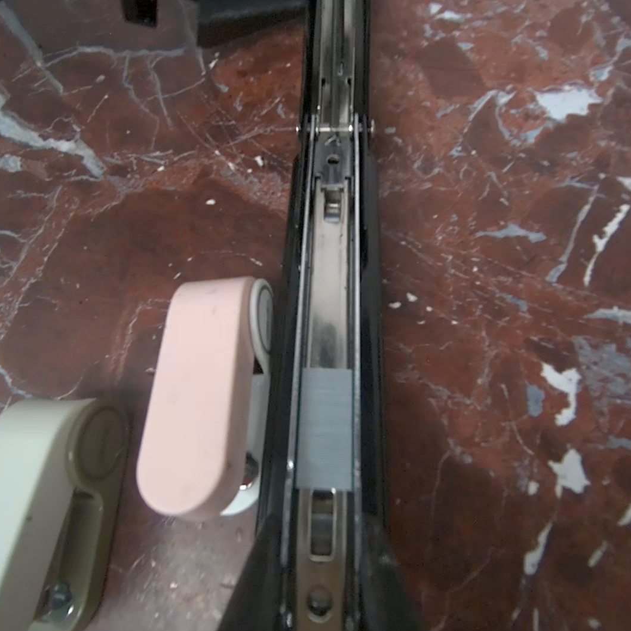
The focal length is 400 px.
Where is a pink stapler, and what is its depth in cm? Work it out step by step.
Position in the image: (195, 401)
Edge pixels: (153, 384), (250, 404)
Size in the image = √((250 - 153)² + (404 - 384)²) = 99 px
Real size ≈ 2.7 cm
Distance from the camera = focal length × real size / size in the image = 400 × 2.7 / 99 = 10.9 cm
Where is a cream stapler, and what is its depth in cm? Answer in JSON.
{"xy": [5, 525], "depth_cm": 10.1}
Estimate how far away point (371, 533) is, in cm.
7.3
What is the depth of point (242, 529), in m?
0.124
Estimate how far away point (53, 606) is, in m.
0.117
